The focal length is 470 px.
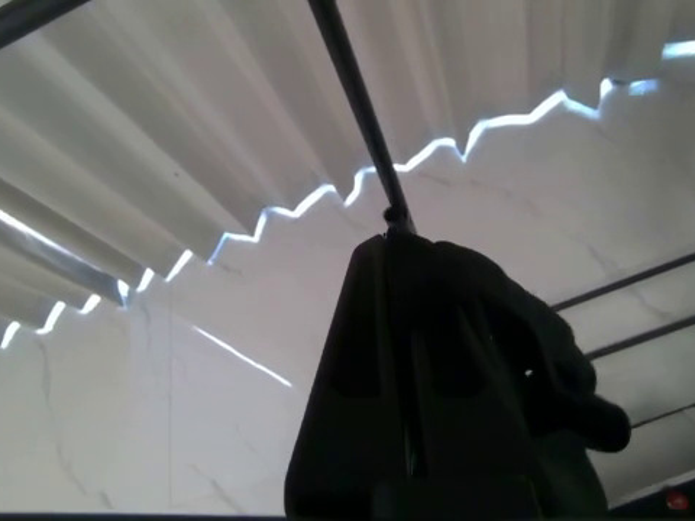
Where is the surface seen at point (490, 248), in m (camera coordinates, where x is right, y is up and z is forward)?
(0.409, 0.035, 1.346)

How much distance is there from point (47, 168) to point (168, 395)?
0.752 metres

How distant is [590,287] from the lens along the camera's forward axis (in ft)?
3.991

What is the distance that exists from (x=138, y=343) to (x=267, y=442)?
62.2 centimetres

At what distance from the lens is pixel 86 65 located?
1035 millimetres

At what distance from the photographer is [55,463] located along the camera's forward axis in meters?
1.508

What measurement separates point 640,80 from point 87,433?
2071 mm

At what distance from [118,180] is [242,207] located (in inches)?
16.17

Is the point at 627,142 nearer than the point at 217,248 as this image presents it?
Yes

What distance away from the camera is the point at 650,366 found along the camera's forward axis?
42.82 inches

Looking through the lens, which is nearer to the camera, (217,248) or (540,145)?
(540,145)

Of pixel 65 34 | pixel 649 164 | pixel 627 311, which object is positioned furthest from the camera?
pixel 649 164

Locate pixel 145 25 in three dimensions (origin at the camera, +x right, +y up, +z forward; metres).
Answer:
(-0.432, 0.505, 1.005)

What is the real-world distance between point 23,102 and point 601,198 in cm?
147.6

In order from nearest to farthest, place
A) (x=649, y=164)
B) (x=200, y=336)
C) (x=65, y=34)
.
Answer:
(x=65, y=34) < (x=649, y=164) < (x=200, y=336)

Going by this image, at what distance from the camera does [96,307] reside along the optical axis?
174.9 centimetres

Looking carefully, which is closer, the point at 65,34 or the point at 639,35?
the point at 65,34

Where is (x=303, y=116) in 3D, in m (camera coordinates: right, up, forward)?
(-0.122, 0.406, 1.330)

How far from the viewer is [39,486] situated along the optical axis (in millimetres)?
1490

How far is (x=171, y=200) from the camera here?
145.9 cm

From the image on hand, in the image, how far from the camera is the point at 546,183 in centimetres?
139.7

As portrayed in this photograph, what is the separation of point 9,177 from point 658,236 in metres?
1.681

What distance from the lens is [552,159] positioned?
142.5cm
